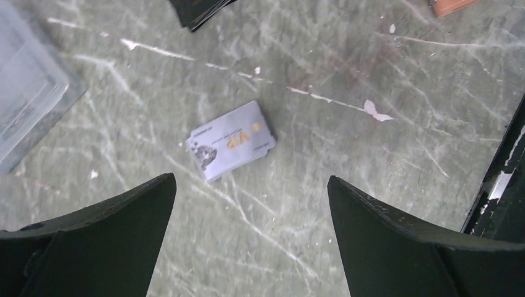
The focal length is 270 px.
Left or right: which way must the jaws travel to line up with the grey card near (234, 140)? The grey card near (234, 140)? left.
